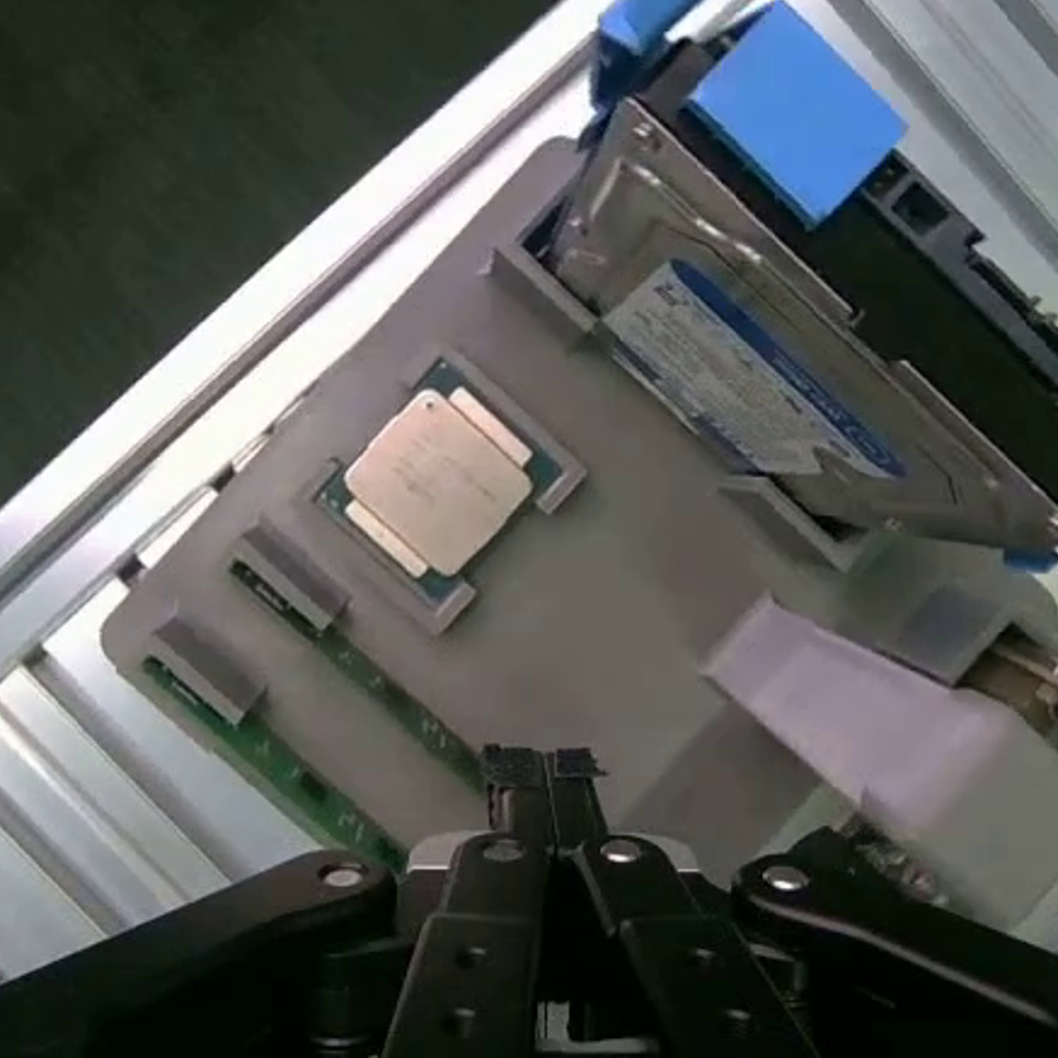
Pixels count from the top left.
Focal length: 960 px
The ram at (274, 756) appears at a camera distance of 27 cm.
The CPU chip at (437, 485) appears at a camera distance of 27 cm.
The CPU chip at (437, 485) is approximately 4 cm in width.
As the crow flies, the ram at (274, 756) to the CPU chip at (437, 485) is 9 cm.
